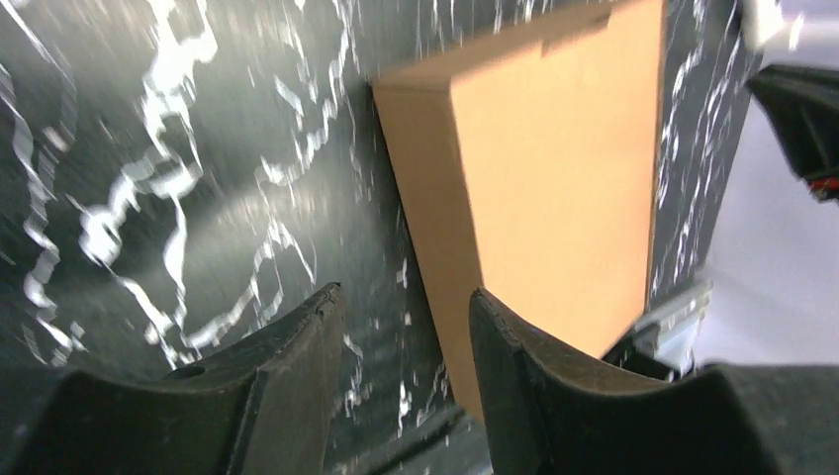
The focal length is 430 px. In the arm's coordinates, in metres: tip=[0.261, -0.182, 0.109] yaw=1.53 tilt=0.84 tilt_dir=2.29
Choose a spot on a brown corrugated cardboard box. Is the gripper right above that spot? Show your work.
Brown corrugated cardboard box: pixel (519, 114)
Going straight down, the gripper lands at: (293, 229)
Offset right in the picture ≈ 0.093 m
Offset up in the picture ≈ 0.056 m
Picture right, in the arm's axes = (cos(yaw), sin(yaw)) = (cos(1.53), sin(1.53)) = (0.041, 0.999)
Picture up, in the arm's axes = (-sin(yaw), cos(yaw)) = (-0.999, 0.041)
Move = offset right × picture right + offset up × picture up = 0.093 × (0.041, 0.999) + 0.056 × (-0.999, 0.041) = (-0.052, 0.095) m
Goal = tip + move = (0.261, -0.182) + (-0.052, 0.095) = (0.209, -0.087) m
Length of the move = √((-0.052)² + 0.095²) = 0.108 m
Lined up (within 0.02 m)? 0.108 ≥ 0.02, so no
